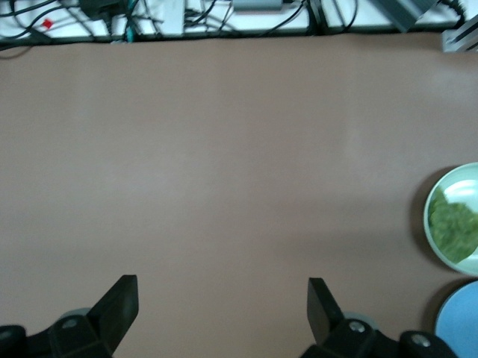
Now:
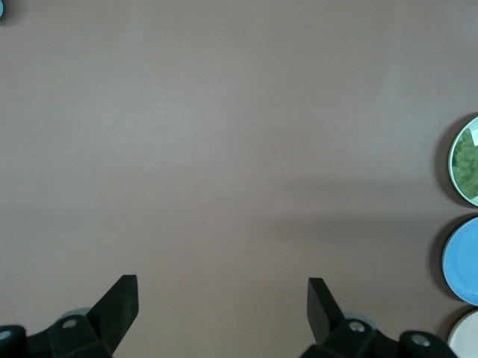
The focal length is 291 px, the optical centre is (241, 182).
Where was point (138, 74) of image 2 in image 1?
[82, 151]
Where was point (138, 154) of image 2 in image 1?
[83, 236]
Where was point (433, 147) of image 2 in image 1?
[405, 208]
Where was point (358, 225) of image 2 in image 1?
hidden
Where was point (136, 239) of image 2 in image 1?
hidden
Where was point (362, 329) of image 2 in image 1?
on the gripper
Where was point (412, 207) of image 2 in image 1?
[391, 278]
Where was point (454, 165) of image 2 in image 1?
[430, 228]
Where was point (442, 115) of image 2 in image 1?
[410, 174]
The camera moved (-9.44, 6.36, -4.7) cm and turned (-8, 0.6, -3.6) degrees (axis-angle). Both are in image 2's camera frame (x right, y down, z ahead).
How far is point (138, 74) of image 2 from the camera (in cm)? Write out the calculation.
Same point in image 1: (82, 151)
Lens distortion: small
Without the rotation = (82, 151) rotated by (8, -0.6, 3.6) degrees = (77, 98)
Disparity in x = 77 − 138 = -61 px
Pixels from centre = 77 − 241 = -164 px
Depth = (focal length × move right − pixels from centre × move ahead) / disparity = (291 × (-9.44) − (-164) × (-4.7)) / (-61) = (-2747.04 − 770.8) / (-61) = -3517.84 / (-61) = 57.7 cm
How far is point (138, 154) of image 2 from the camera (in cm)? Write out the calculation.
Same point in image 1: (83, 236)
Lens distortion: small
Without the rotation = (83, 236) rotated by (8, -0.6, 3.6) degrees = (79, 185)
Disparity in x = 79 − 138 = -59 px
Pixels from centre = 79 − 241 = -162 px
Depth = (focal length × move right − pixels from centre × move ahead) / disparity = (291 × (-9.44) − (-162) × (-4.7)) / (-59) = (-2747.04 − 761.4) / (-59) = -3508.44 / (-59) = 59.5 cm
